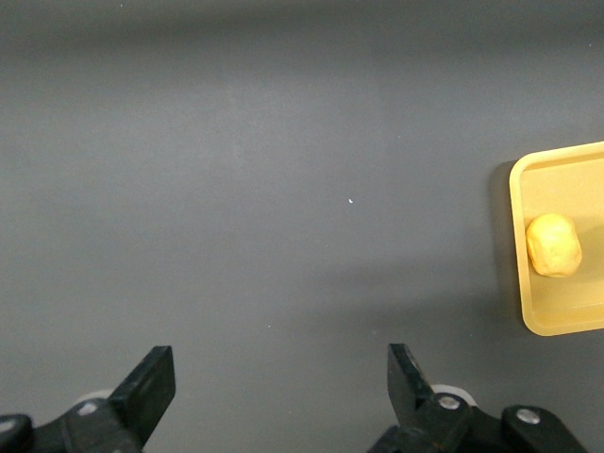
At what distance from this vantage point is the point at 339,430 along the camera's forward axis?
22.51 inches

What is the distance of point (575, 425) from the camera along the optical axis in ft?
1.848

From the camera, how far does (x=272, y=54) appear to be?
20.26 inches

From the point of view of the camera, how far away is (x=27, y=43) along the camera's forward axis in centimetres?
51.9

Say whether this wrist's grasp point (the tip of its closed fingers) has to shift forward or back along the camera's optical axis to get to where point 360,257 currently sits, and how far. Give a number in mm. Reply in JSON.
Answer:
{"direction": "forward", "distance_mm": 378}

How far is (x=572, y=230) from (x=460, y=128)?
203 mm

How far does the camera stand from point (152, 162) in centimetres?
53.3

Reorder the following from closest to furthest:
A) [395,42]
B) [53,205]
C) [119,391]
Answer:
1. [119,391]
2. [395,42]
3. [53,205]

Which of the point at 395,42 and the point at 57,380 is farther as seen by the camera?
the point at 57,380

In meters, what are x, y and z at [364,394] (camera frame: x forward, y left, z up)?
(0.565, -0.093, -0.253)

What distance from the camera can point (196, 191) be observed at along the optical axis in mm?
536

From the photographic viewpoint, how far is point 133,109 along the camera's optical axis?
0.526m

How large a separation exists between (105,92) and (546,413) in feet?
1.993

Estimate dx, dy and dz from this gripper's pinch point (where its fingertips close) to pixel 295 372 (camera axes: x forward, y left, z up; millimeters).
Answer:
(399, 4, -156)

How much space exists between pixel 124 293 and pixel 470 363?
540 millimetres

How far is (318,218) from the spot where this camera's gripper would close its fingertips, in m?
0.383

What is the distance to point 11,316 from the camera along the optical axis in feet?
1.846

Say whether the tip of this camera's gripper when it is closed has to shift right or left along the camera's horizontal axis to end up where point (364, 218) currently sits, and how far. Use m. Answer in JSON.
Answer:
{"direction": "right", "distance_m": 0.098}

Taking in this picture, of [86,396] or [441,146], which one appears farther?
[86,396]

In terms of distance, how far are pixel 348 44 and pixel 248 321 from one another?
428 mm

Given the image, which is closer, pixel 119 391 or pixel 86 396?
pixel 119 391

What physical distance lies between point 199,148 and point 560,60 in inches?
20.64

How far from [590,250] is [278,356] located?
0.488m

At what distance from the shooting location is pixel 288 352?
0.560 m

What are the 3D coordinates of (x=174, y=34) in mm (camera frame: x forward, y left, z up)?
(514, 185, 278)

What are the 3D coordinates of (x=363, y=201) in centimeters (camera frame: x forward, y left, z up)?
(53.4, -8.6, 4.2)

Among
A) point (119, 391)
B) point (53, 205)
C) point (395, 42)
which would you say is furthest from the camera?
point (53, 205)
